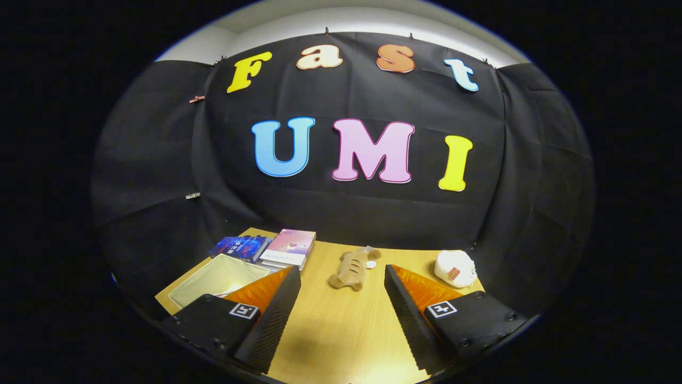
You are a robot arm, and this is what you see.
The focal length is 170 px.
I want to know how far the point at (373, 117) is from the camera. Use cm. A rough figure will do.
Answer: about 67 cm
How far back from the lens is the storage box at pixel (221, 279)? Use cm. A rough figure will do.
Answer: about 40 cm
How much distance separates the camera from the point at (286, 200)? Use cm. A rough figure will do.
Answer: about 88 cm
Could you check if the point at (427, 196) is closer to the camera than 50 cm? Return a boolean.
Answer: false
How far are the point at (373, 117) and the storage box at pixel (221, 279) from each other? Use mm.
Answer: about 919 mm
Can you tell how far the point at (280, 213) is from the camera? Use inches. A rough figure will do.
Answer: about 36 in
